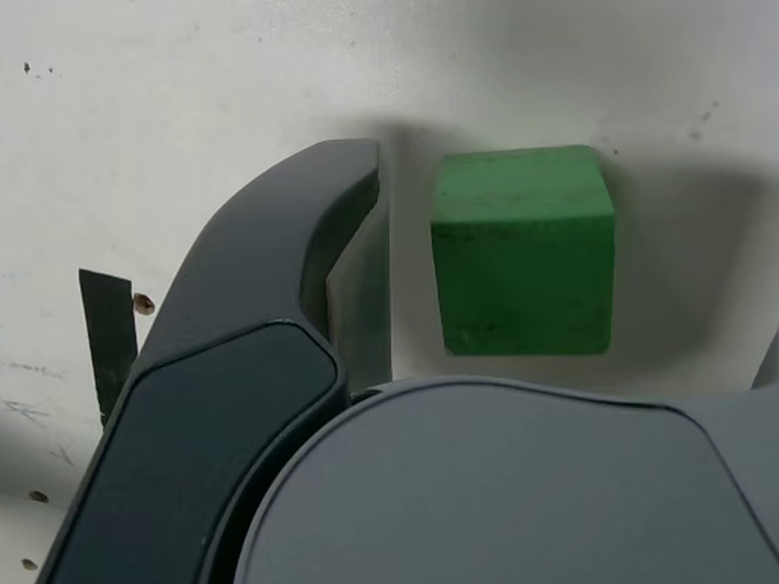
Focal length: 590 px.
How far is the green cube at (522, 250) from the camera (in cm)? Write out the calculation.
True span ~ 3.7 cm
Endpoints: (434, 252), (614, 249)
Span in pixels = sqrt((614 - 434)**2 + (252 - 249)**2) = 180 px
Distance from the camera = focal length * true span / span in pixels = 590 * 3.7 / 180 = 12.1 cm
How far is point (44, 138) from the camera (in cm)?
18.4
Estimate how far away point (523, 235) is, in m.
0.121
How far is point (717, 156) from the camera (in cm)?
15.1
